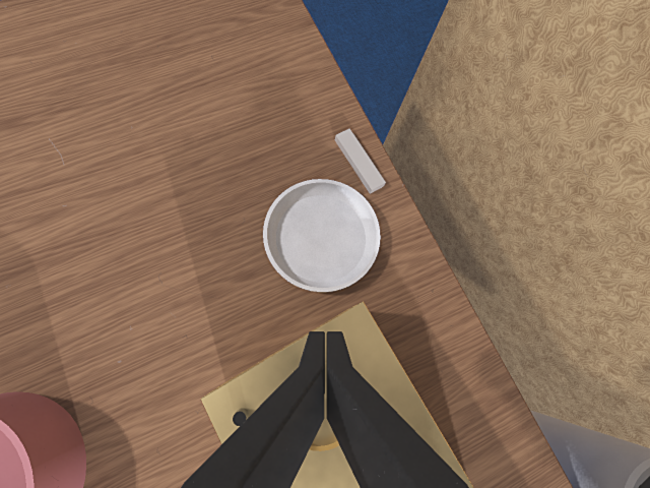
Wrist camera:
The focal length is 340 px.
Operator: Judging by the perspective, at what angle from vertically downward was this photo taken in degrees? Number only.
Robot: 16
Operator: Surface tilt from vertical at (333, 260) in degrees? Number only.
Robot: 90
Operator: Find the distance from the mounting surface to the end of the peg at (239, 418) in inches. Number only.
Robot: 0.4
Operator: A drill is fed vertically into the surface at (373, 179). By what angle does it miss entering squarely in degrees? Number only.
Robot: 1
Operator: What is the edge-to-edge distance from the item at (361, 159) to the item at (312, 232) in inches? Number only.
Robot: 0.6
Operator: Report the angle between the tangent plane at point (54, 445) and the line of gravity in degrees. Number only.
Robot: 0
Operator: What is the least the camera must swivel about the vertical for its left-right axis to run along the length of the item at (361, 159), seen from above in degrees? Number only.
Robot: 59
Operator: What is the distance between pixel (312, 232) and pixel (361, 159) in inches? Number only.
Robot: 3.3
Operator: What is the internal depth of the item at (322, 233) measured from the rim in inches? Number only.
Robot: 0.5
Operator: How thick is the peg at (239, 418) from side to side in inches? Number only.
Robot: 0.3
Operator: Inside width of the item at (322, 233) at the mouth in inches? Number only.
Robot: 3.7
